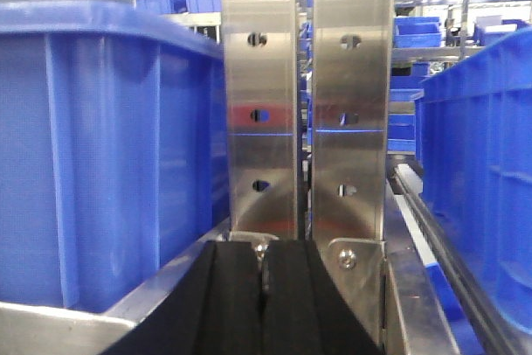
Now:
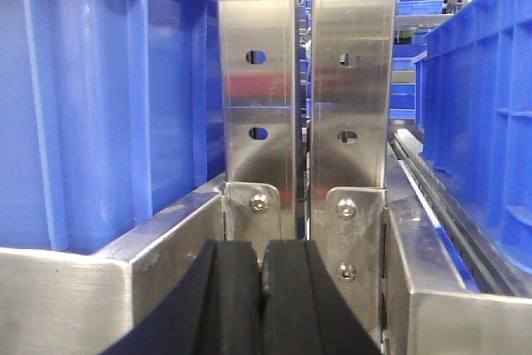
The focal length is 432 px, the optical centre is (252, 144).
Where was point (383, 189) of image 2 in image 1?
[382, 241]
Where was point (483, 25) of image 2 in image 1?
[475, 84]
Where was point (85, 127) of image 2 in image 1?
[99, 187]
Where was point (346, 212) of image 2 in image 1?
[347, 263]
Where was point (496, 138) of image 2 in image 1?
[489, 194]
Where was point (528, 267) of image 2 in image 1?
[522, 324]
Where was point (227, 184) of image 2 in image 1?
[231, 233]
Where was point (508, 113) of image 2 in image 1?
[500, 172]
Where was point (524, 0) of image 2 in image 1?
[511, 70]
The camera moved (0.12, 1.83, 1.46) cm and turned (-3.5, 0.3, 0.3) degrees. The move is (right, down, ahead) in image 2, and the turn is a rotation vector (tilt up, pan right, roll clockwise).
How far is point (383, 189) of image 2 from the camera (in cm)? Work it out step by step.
Same point in image 1: (382, 241)
Lens distortion: small
Corrected for the turn = (382, 241) rotated by (3.5, -0.3, -0.3) degrees = (378, 213)
Parallax in y = 213 − 189 = 24 px
Pixels from centre = 213 − 144 = 69 px
Depth = (focal length × move down − pixels from centre × move ahead) / parallax = (432 × 1.83 − 69 × 1.46) / 24 = (790.56 − 100.74) / 24 = 689.82 / 24 = 28.7 cm
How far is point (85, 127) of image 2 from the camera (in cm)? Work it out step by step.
Same point in image 1: (99, 187)
Lens distortion: small
Corrected for the turn = (99, 187) rotated by (3.5, -0.3, -0.3) degrees = (97, 161)
Parallax in y = 161 − 127 = 34 px
Pixels from centre = 161 − 144 = 17 px
Depth = (focal length × move down − pixels from centre × move ahead) / parallax = (432 × 1.83 − 17 × 1.46) / 34 = (790.56 − 24.82) / 34 = 765.74 / 34 = 22.5 cm
